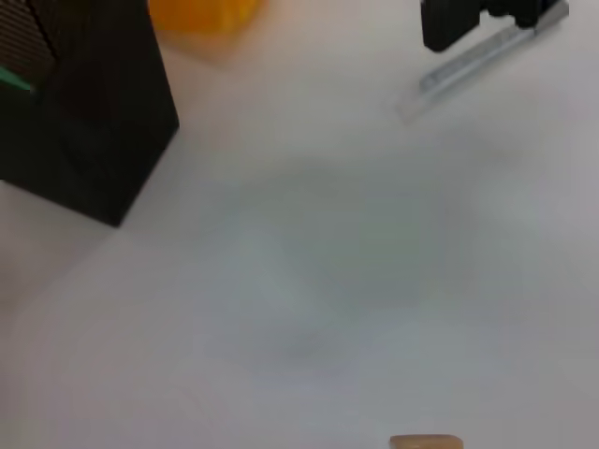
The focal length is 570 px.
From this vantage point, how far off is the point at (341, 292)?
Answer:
~0.286 m
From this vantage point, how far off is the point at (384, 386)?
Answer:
~0.268 m
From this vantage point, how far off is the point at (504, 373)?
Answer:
~0.272 m
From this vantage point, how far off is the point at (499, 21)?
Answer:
~0.364 m
